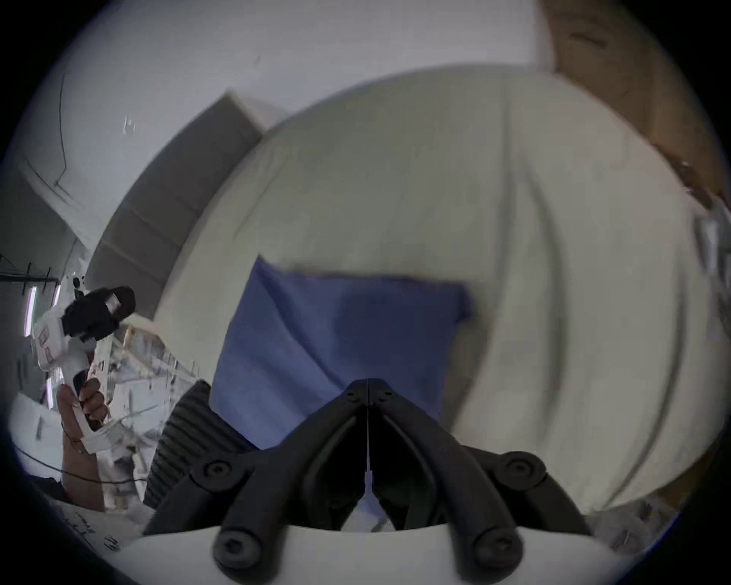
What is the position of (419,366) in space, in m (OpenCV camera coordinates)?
(0.040, 0.055, 0.152)

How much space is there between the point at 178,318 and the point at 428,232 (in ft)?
1.916

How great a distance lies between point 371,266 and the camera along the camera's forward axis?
0.216 m

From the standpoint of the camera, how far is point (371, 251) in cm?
22.4

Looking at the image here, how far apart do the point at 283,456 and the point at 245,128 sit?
133.8 centimetres

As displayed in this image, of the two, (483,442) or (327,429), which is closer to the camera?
(327,429)

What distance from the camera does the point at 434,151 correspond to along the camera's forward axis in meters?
0.257

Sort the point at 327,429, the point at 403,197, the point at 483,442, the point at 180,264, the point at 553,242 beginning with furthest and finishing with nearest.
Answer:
the point at 180,264, the point at 403,197, the point at 553,242, the point at 483,442, the point at 327,429

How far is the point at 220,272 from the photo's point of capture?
1.191 ft

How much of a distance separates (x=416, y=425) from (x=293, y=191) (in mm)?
405

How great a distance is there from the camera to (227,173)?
0.782 metres

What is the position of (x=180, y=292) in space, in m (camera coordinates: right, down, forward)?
(-0.521, -0.001, 0.463)

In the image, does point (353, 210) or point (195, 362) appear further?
point (195, 362)

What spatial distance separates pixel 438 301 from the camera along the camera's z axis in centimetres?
16.7

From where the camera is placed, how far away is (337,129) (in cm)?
43.2

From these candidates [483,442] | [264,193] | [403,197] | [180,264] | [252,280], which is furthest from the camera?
[180,264]

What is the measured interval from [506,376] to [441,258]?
0.115 meters

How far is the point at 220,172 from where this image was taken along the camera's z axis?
75.1 centimetres

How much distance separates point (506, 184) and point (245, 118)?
1.294 meters

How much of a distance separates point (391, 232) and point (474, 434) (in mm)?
202

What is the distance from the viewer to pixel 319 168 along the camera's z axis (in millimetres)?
360

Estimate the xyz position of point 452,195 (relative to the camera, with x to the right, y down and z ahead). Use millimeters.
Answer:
(97, -108, 213)

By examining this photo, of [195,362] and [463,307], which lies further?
[195,362]
